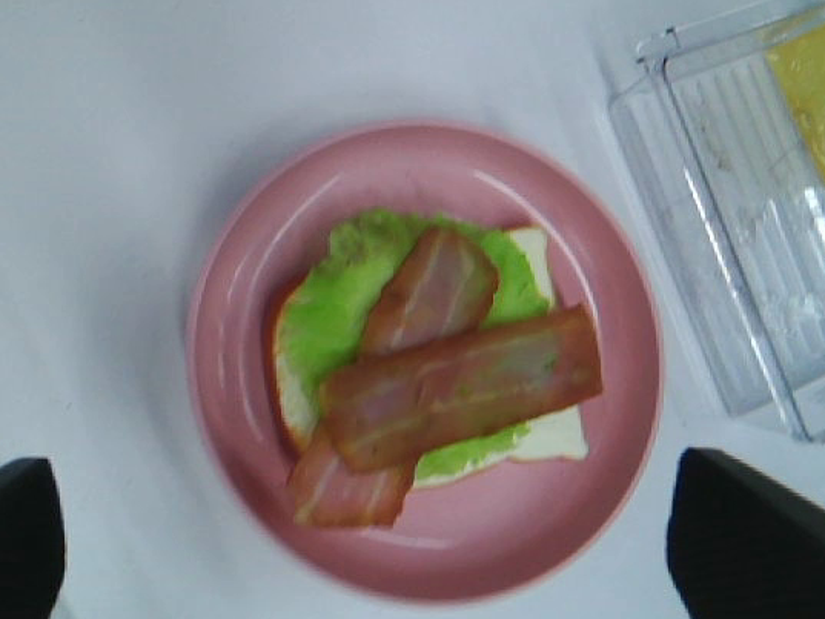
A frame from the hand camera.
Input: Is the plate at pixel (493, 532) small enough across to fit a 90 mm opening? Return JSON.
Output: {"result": false}
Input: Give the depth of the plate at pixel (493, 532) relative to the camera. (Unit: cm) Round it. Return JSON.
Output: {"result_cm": 34}
